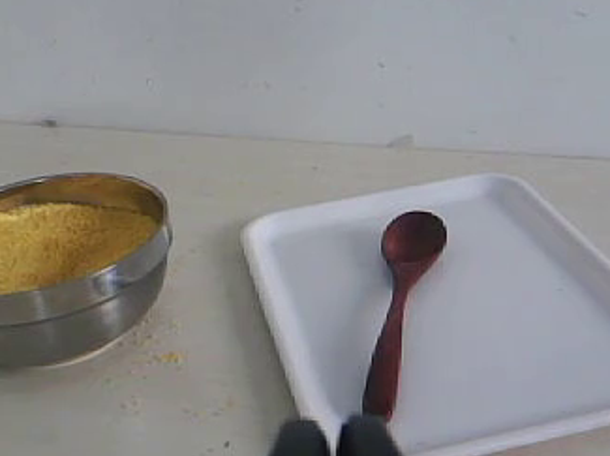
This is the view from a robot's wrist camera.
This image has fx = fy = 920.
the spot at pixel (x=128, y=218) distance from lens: 21.4 in
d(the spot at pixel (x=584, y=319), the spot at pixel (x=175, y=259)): 10.1 in
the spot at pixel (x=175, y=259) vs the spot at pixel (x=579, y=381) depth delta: 6.0 in
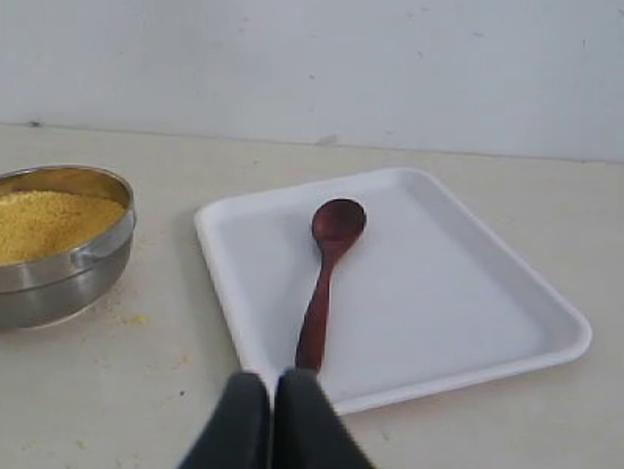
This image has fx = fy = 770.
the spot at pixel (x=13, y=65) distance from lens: 30.2 in
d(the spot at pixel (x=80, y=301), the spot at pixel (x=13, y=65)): 15.5 in
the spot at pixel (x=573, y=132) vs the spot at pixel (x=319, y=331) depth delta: 7.1 in
